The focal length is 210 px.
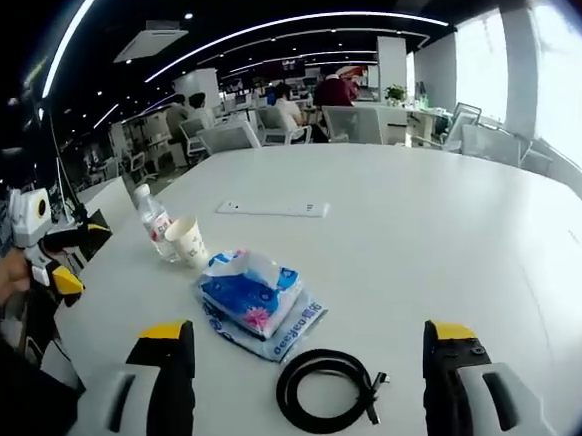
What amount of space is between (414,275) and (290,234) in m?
0.258

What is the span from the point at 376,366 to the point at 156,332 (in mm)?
249

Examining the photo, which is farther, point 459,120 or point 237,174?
point 459,120

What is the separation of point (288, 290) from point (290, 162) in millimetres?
628

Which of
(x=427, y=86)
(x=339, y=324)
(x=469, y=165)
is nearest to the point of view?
(x=339, y=324)

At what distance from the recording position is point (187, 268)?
1.309ft

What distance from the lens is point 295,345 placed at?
244mm

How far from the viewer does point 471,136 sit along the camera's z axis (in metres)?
0.737

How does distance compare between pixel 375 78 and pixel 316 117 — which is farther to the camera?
pixel 375 78

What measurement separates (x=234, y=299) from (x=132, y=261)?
388 millimetres

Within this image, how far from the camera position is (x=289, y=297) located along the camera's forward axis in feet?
0.894

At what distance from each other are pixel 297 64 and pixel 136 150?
370.9 centimetres

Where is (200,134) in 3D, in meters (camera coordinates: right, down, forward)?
(-0.589, -0.545, 1.207)

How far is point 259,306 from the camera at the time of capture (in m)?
0.258

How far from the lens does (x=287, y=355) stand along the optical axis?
0.233m

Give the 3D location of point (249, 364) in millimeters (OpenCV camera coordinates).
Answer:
(-58, 193, 228)

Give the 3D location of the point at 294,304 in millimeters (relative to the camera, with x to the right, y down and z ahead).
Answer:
(4, 123, 283)

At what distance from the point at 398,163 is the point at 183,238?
731 millimetres

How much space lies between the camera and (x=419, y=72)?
10.815 ft

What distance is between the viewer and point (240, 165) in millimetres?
879

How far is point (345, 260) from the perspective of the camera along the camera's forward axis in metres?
0.359

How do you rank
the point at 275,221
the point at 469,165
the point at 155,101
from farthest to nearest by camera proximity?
1. the point at 155,101
2. the point at 469,165
3. the point at 275,221
